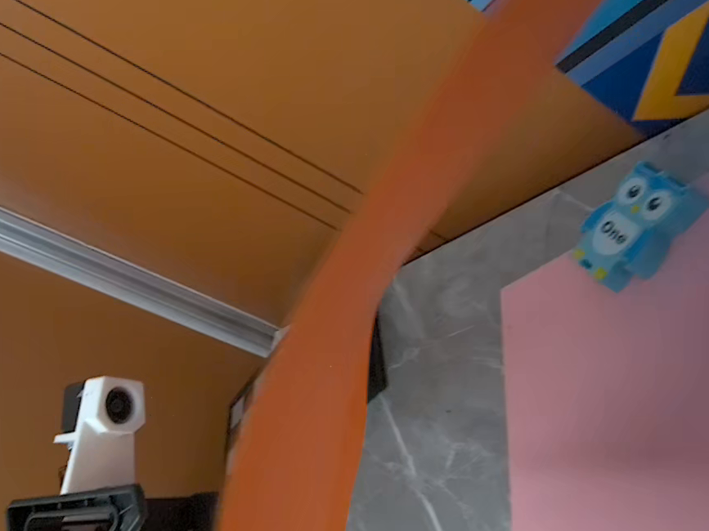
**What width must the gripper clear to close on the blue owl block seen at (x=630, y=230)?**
approx. 1.8 inches

